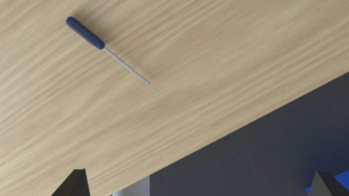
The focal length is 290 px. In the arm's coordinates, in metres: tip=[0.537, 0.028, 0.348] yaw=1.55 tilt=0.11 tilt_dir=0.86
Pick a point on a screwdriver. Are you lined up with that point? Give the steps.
Screwdriver: pixel (95, 40)
Spot straight below the gripper: (164, 9)
Error right in the picture ≈ -0.091 m
Error up in the picture ≈ -0.034 m
Picture right, in the arm's axes = (cos(yaw), sin(yaw)) = (cos(1.55), sin(1.55)) = (0.021, 1.000)
Picture up, in the arm's axes = (-sin(yaw), cos(yaw)) = (-1.000, 0.021)
Move = error right × picture right + error up × picture up = -0.091 × (0.021, 1.000) + (-0.034) × (-1.000, 0.021) = (0.032, -0.092) m
Target = tip + move = (0.537, 0.028) + (0.032, -0.092) = (0.569, -0.064) m
Length of the move = √(0.032² + (-0.092)²) = 0.097 m
Lined up (within 0.02 m)? 0.097 ≥ 0.02, so no
